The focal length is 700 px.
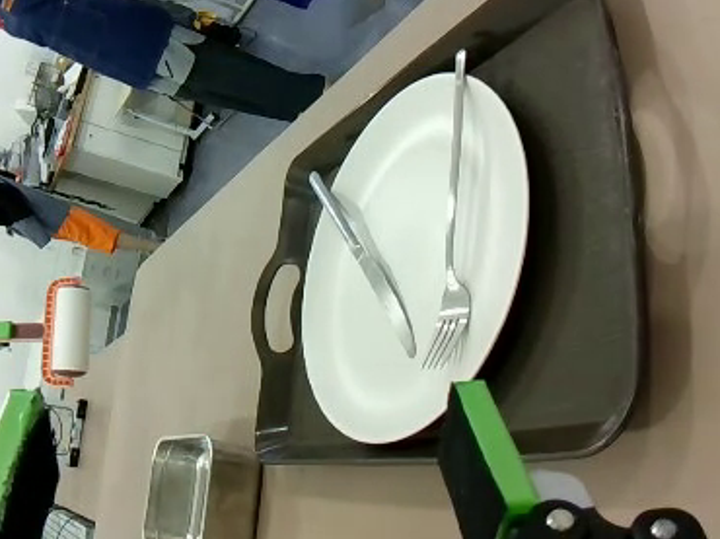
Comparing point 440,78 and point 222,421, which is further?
point 222,421

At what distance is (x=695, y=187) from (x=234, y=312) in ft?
1.882

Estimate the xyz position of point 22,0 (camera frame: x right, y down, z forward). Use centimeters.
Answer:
(-111.3, -89.4, 204.4)

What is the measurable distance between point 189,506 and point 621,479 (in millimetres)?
542

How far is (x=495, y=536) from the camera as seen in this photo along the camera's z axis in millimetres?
109

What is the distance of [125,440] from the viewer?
106.8cm

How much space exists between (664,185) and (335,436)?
0.311 metres

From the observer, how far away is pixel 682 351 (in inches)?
11.93

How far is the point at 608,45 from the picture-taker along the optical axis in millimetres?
354

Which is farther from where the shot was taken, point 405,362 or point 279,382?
point 279,382

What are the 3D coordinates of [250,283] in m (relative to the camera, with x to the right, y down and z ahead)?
(-0.121, 0.016, 0.775)

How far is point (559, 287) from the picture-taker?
37.5 cm

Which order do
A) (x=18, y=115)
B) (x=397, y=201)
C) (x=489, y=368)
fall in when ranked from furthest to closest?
(x=18, y=115) > (x=397, y=201) > (x=489, y=368)

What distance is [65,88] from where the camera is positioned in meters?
4.312

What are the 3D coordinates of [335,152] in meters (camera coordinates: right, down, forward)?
(-0.020, -0.102, 0.610)

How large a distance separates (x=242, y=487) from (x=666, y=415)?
413 mm

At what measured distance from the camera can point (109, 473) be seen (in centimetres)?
110.2

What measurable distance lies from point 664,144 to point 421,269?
0.190 meters

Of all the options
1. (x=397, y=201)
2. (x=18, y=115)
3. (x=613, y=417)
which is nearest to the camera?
(x=613, y=417)

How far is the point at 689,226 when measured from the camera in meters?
0.314

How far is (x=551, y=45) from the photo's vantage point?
16.44 inches

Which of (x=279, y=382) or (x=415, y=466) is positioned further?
(x=279, y=382)

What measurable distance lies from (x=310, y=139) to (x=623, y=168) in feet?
1.434
